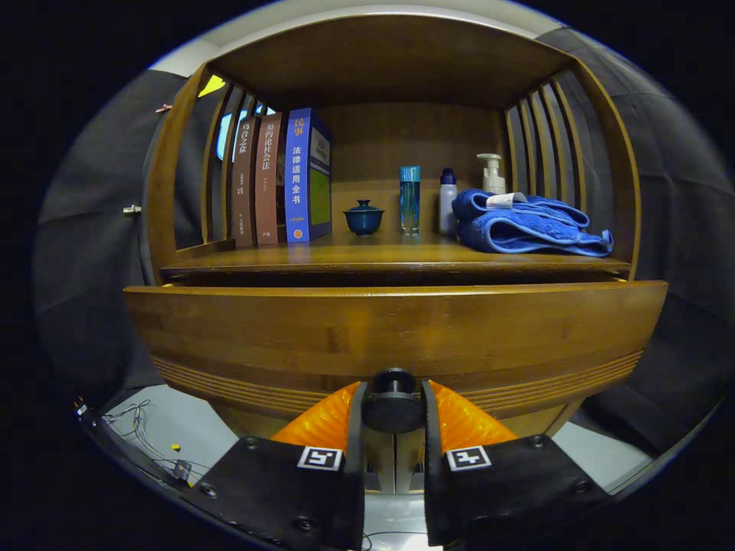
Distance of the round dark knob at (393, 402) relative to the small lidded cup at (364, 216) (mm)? 349 millimetres
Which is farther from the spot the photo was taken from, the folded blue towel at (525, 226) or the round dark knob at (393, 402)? the folded blue towel
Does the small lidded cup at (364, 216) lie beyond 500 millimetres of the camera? no
